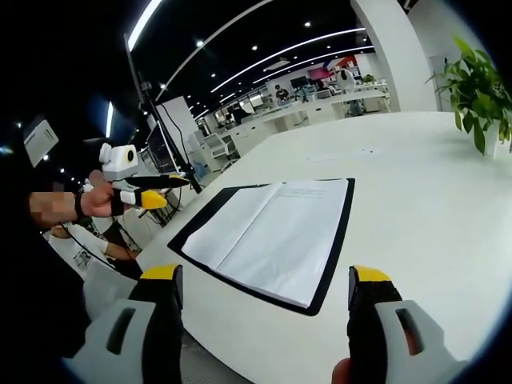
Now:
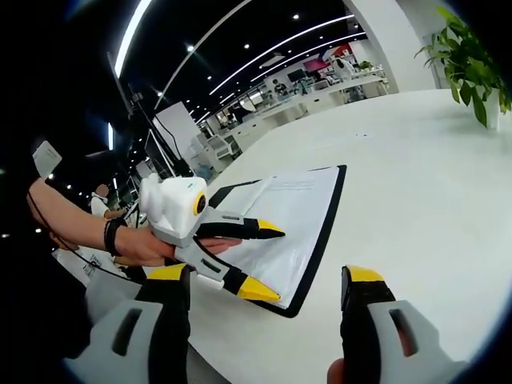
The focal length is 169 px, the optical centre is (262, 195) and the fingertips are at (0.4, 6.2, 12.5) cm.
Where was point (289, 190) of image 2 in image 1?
[300, 197]
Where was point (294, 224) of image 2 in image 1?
[307, 230]
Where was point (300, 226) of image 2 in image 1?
[314, 232]
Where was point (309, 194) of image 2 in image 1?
[320, 202]
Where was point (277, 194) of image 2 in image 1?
[288, 200]
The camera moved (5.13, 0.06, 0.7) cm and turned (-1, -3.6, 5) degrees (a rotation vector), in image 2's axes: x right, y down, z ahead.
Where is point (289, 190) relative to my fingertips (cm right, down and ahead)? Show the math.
In image 1: (300, 197)
Lens distortion: small
Without the rotation = (300, 197) rotated by (1, 3.6, -5) degrees = (311, 190)
Disparity in x = 311 - 289 = 22 px
Pixels from centre = 311 - 262 = 49 px
Depth = (focal length * move right - pixels from centre * move ahead) / disparity = (169 * 5.13 - 49 * 0.7) / 22 = (866.97 - 34.3) / 22 = 832.67 / 22 = 37.8 cm
Right of the camera ≈ 6.0 cm
Down from the camera ≈ -1.3 cm
Offset = (right, down, depth) - fingertips = (6.0, -1.3, 37.8) - (0.4, 6.2, 12.5) = (5.6, -7.5, 25.3) cm
Between the fingers? no
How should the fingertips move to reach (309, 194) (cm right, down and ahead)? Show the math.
In image 1: (320, 202)
Lens distortion: too large to triangulate
Estimated depth ≈ 32.4 cm
Right of the camera = (x - centre x) * depth / focal length = (309 - 262) * 32.4 / 169 = 9.0 cm
Down from the camera = (y - centre y) * depth / focal length = (194 - 195) * 32.4 / 169 = -0.2 cm
Offset = (right, down, depth) - fingertips = (9.0, -0.2, 32.4) - (0.4, 6.2, 12.5) = (8.6, -6.4, 19.9) cm
Between the fingers? no
